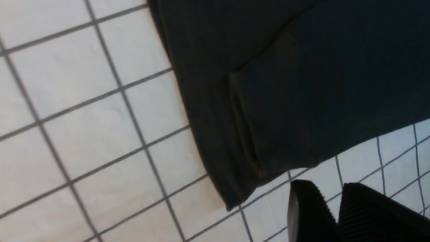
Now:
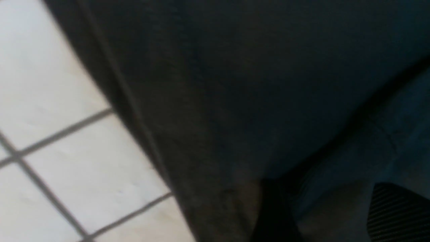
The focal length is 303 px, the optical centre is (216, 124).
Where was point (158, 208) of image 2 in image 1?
[157, 79]
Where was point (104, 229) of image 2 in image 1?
[127, 85]
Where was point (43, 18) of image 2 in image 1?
out of view
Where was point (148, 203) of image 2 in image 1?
[152, 73]
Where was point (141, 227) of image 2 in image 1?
[147, 89]
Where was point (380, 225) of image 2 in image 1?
on the gripper
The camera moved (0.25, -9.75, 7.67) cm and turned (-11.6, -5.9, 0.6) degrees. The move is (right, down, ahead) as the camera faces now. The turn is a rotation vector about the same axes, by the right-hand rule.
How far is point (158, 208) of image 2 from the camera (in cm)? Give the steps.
Match in image 1: (157, 79)
Lens distortion: small
Without the rotation = (157, 79) rotated by (11.6, 5.9, -0.6) degrees = (186, 15)
Shift in y = 15 - 208 = -193 px
Pixels from centre = 15 - 124 = -109 px
Depth = (focal length * move down - pixels from centre * move ahead) / shift = (303 * (-9.75) - (-109) * 7.67) / (-193) = (-2954.25 - (-836.03)) / (-193) = -2118.22 / (-193) = 11.0 cm
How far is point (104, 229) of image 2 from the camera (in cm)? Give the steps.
Match in image 1: (127, 85)
Lens distortion: small
Without the rotation = (127, 85) rotated by (11.6, 5.9, -0.6) degrees = (156, 23)
Shift in y = 23 - 229 = -206 px
Pixels from centre = 23 - 124 = -101 px
Depth = (focal length * move down - pixels from centre * move ahead) / shift = (303 * (-9.75) - (-101) * 7.67) / (-206) = (-2954.25 - (-774.67)) / (-206) = -2179.58 / (-206) = 10.6 cm
